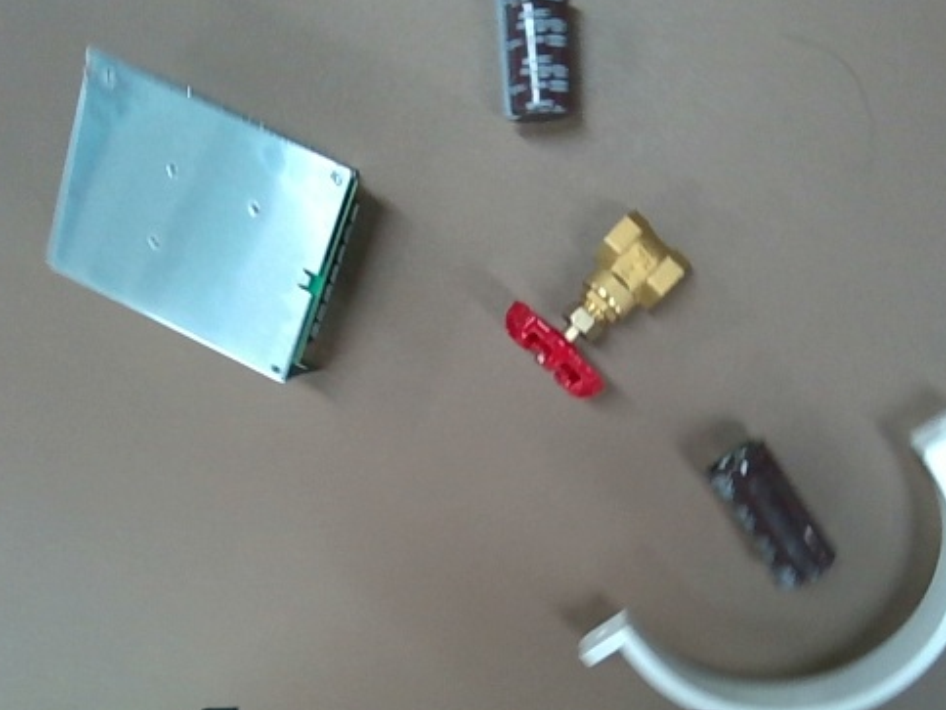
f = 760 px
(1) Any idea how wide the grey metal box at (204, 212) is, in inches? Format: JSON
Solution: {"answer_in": 5}
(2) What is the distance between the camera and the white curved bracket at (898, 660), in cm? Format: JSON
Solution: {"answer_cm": 34}
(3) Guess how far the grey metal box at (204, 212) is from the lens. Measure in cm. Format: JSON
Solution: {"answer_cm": 33}
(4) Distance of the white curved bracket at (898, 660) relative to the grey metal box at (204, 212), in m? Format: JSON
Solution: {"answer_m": 0.37}
